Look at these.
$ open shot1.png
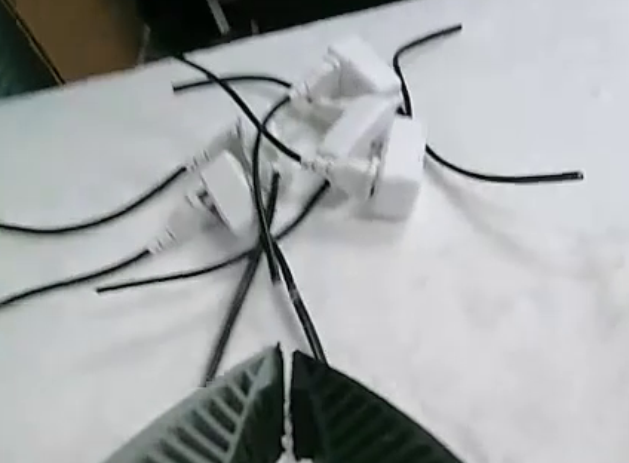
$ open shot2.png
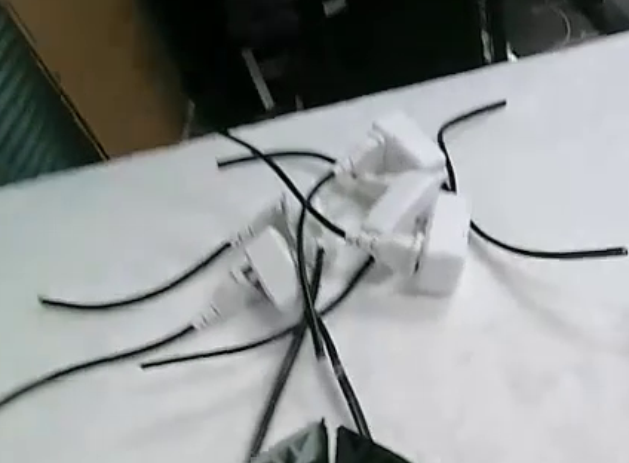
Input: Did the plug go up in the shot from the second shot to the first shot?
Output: yes
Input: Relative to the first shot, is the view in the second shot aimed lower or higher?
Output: higher
